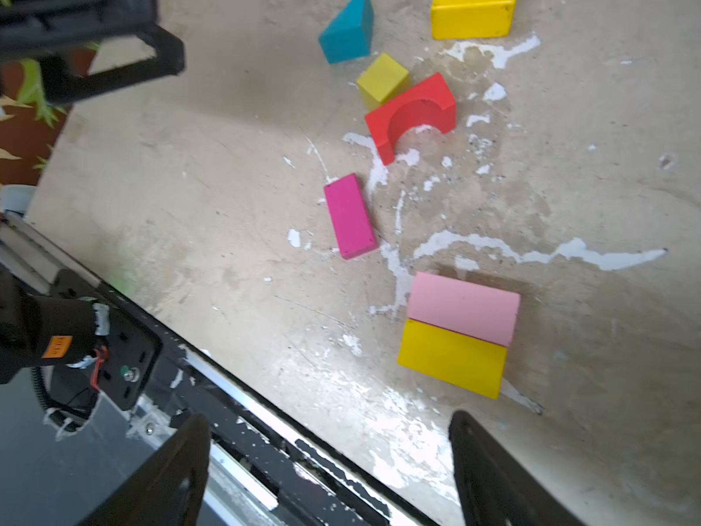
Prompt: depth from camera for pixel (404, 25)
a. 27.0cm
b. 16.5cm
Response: a

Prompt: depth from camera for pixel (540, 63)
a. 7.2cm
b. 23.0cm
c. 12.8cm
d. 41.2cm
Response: b

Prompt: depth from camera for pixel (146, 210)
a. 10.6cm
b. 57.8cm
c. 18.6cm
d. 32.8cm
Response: d

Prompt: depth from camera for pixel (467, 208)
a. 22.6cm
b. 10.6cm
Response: a

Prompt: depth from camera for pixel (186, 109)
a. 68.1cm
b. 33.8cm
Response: b

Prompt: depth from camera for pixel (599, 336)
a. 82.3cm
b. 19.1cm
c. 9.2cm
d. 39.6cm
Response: b

